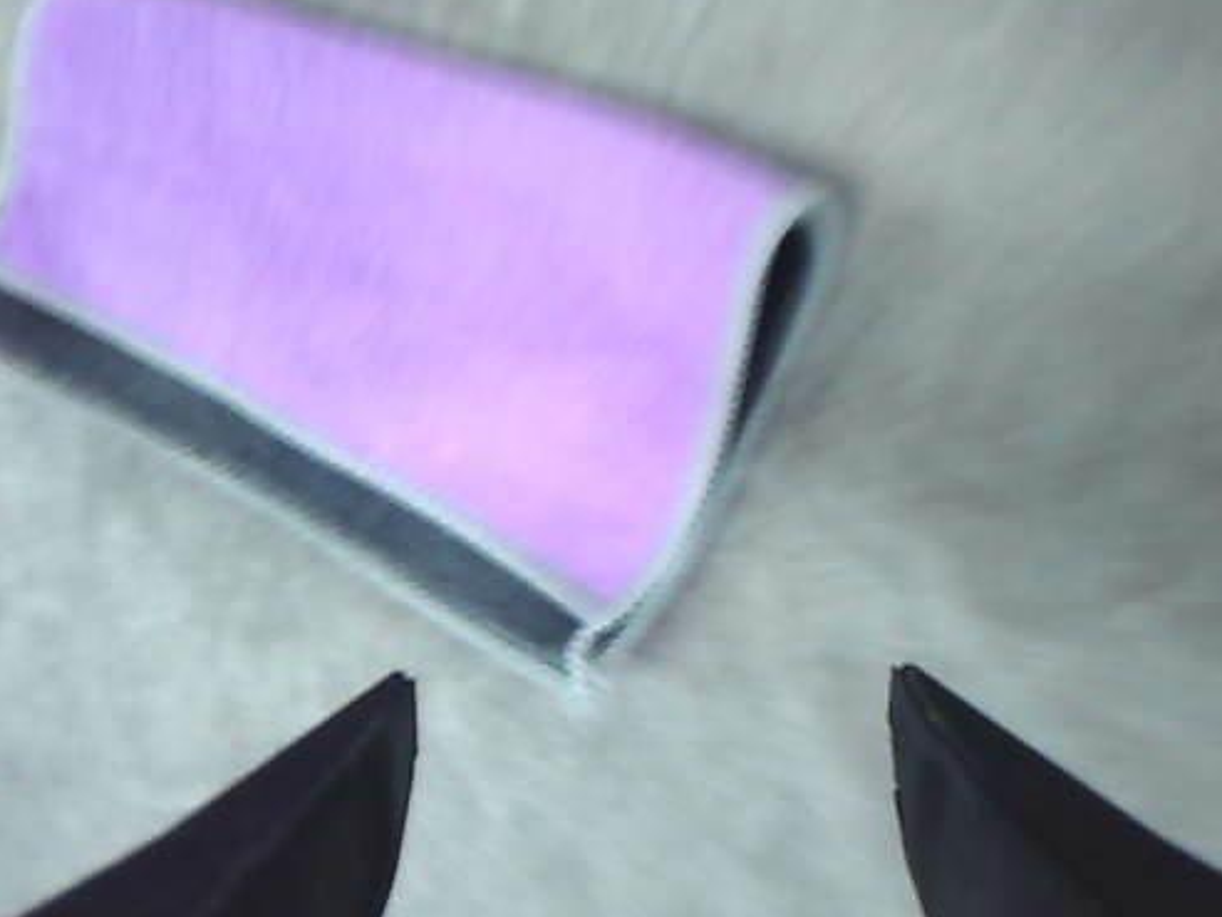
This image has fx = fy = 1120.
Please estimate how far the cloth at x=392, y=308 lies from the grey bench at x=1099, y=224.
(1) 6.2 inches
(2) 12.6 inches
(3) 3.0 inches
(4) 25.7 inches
1

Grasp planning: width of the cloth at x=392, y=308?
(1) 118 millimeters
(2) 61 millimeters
1

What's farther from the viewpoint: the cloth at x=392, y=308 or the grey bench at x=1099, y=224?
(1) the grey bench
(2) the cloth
2

